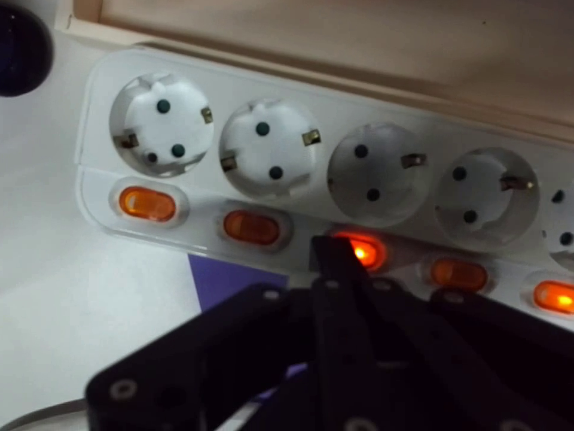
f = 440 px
Find the depth of the spot at <92, 21>. Report lengths in centimetres.

18.2

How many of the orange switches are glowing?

Two

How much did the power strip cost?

I can't tell the power strip's price from a photo.

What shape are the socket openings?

Round

what is distance of the power strip at <311, 218> to the camera
Report lengths in centimetres.

17.4

Please report the distance between the lens and the lit switch at <371, 255>. Report lengths in centimetres.

17.5

